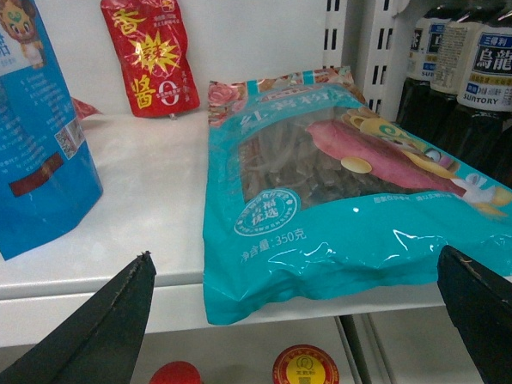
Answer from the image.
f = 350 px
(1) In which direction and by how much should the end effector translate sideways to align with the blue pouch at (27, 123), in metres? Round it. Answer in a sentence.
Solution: The lateral move that lines the hand up with the blue pouch at (27, 123) is 0.16 metres to the left.
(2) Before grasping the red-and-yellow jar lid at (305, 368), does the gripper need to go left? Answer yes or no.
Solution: No
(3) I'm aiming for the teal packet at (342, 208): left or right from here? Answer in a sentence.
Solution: For alignment with the teal packet at (342, 208), the direction of travel is right.
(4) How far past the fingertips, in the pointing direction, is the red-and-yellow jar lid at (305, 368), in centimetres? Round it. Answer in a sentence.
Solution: Looking down the gripper's axis, the fingertips are behind the red-and-yellow jar lid at (305, 368) by 13 centimetres.
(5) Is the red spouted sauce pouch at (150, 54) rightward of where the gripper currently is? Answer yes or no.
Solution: No
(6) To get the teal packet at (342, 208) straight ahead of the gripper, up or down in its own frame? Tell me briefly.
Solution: The gripper should go down.
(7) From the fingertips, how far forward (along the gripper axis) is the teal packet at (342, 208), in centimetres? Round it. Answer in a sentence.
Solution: Along where the gripper points, the separation between its tips and the teal packet at (342, 208) is 9 centimetres.
